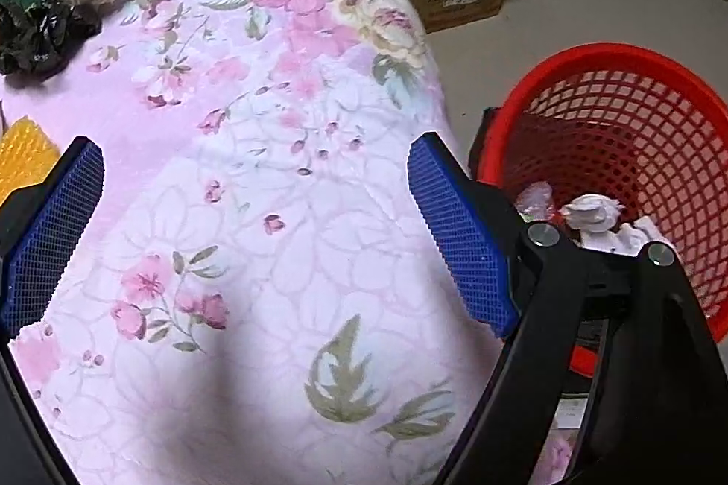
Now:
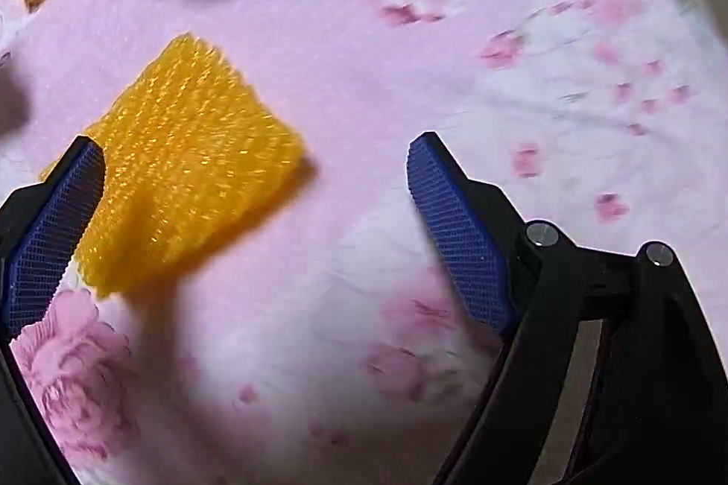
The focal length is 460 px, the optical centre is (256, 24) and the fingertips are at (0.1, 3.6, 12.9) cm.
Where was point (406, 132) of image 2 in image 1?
[142, 176]
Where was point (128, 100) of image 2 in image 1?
out of view
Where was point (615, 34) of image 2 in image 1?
[302, 106]
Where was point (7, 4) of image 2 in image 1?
out of view
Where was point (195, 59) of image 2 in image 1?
[26, 133]
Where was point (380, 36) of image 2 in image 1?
[140, 115]
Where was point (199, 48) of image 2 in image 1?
[29, 125]
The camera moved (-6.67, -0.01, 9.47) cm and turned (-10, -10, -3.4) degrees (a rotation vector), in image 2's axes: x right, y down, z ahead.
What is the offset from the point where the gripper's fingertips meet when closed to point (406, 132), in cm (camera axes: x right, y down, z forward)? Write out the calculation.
Same point in image 1: (142, 176)
Lens distortion: too large to triangulate
Depth by eye ≈ 13.4 cm
Right of the camera ≈ 4.6 cm
Down from the camera ≈ 3.3 cm
From the fingertips = (right, down, depth) - fingertips = (4.6, 3.3, 13.4) - (0.1, 3.6, 12.9) = (4.5, -0.3, 0.5) cm
If I closed now, would that point be between the fingertips? maybe
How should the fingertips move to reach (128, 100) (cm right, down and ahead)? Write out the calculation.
Same point in image 1: out of view, so can't triangulate
Depth by eye ≈ 14.9 cm
Right of the camera ≈ -4.3 cm
Down from the camera ≈ 2.5 cm
From the fingertips = (right, down, depth) - fingertips = (-4.3, 2.5, 14.9) - (0.1, 3.6, 12.9) = (-4.4, -1.1, 2.0) cm
If I closed now, would that point be between the fingertips? no
